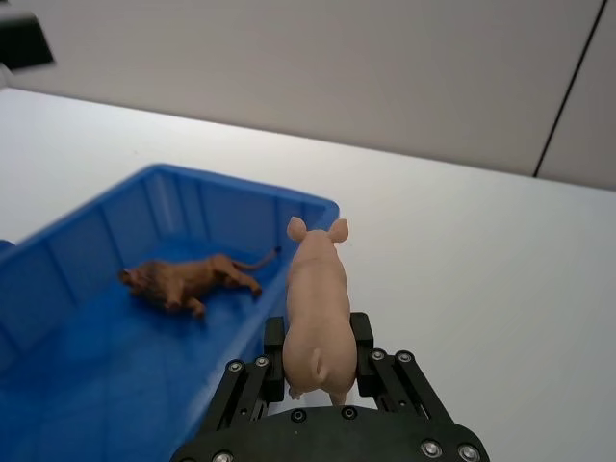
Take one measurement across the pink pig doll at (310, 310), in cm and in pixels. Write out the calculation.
Physical size ≈ 2.7 cm
Opposite edges: (287, 310), (350, 311)
Size in the image = √((350 − 287)² + (311 − 310)²) = 63 px
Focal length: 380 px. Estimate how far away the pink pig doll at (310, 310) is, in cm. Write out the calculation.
Depth = focal length × physical size ÷ size in the image = 380 × 2.7 ÷ 63 = 16.3 cm
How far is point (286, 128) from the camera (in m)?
0.570
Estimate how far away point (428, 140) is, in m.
0.503
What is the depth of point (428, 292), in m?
0.319
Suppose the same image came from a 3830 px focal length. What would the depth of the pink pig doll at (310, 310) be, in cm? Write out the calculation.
Depth = focal length × physical size ÷ size in the image = 3830 × 2.7 ÷ 63 = 164.1 cm
